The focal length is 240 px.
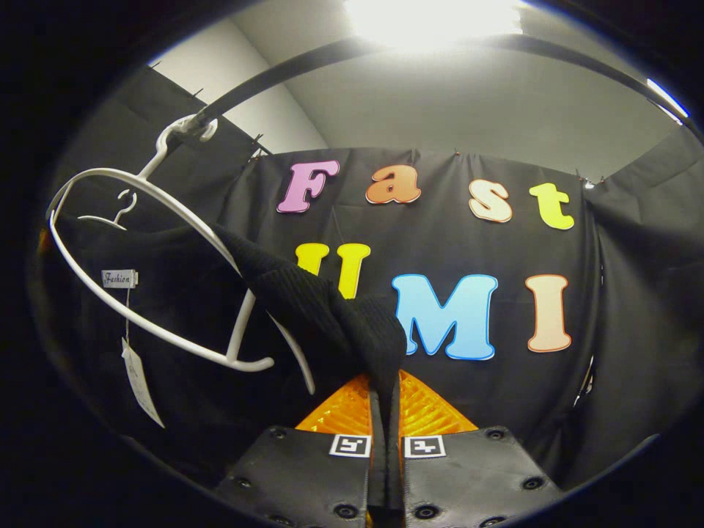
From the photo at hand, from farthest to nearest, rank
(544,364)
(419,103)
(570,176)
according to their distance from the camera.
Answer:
(419,103) → (570,176) → (544,364)

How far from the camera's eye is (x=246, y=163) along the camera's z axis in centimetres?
120.0

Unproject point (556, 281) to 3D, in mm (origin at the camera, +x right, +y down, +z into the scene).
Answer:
(690, 64, 576)

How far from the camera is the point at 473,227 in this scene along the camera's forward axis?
0.76 meters

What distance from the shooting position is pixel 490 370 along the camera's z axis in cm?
56.7

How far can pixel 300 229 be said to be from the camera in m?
0.96

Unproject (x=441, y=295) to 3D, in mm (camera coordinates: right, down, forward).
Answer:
(285, 116, 702)

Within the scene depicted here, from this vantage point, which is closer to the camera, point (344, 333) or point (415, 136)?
point (344, 333)

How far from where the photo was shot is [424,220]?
824 mm

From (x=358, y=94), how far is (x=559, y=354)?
2516mm

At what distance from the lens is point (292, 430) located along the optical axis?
67 millimetres

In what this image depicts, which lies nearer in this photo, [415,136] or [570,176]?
[570,176]

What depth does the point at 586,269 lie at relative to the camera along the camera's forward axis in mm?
541

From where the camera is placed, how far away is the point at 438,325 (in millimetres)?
674

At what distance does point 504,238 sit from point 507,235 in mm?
23

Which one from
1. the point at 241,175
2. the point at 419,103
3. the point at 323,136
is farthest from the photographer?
the point at 323,136

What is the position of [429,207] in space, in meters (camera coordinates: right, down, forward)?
(0.290, -0.246, 0.839)

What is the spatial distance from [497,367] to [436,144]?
243.3 cm

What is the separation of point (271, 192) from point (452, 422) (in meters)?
1.22

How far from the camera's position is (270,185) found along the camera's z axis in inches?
43.77

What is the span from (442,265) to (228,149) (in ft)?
4.28

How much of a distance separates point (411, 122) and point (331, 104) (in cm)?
83.5
